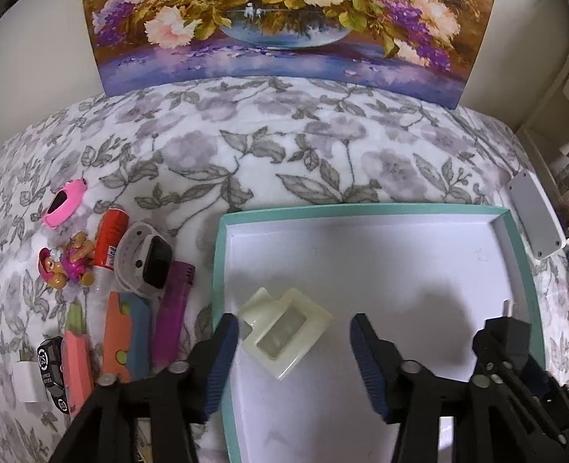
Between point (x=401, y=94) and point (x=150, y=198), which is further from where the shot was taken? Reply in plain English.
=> Point (x=401, y=94), it's more distant.
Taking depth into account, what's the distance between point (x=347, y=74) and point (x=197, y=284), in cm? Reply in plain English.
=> Somewhere around 32.8 cm.
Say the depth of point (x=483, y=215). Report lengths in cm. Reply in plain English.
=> I'd estimate 20.1 cm.
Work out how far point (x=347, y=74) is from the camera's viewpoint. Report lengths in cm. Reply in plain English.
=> Roughly 30.0 cm from the viewpoint.
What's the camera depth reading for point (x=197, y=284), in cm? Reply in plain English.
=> I'd estimate 18.2 cm.
